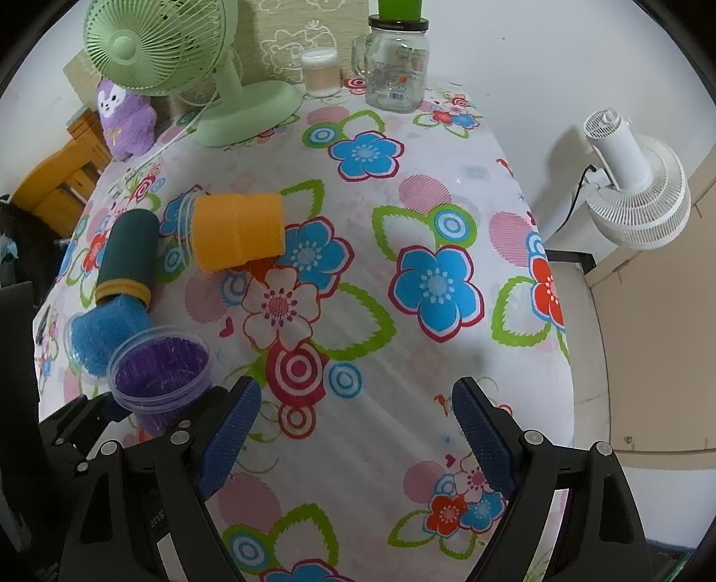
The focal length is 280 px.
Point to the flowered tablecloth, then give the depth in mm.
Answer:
[403, 188], 255 millimetres
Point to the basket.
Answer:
no basket visible
